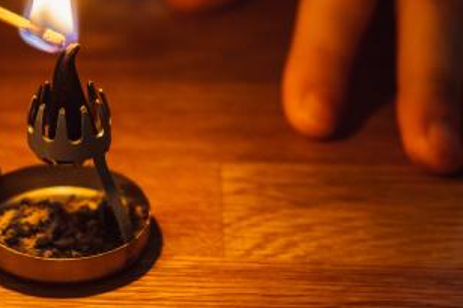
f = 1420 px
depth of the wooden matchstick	36.5 centimetres
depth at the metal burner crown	35.4 centimetres
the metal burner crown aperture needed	2.1 centimetres
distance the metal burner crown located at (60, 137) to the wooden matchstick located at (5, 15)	3.6 centimetres
